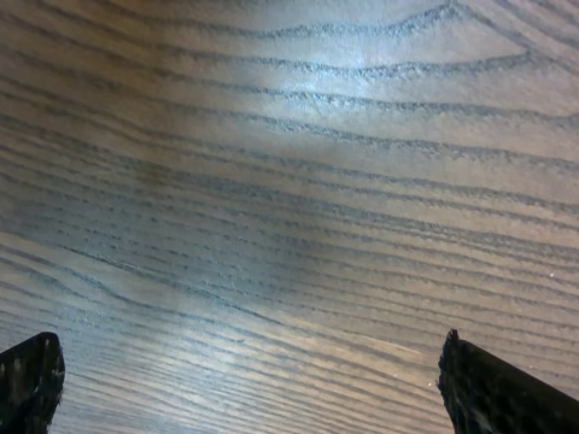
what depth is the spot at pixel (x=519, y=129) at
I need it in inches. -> Around 5.6 inches
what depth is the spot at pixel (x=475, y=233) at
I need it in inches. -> Around 6.2 inches
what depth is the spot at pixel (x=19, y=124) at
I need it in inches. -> Around 4.5 inches
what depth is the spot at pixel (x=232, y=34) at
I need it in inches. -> Around 4.5 inches
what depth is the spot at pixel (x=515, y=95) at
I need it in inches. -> Around 5.4 inches
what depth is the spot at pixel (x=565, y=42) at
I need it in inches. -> Around 5.3 inches
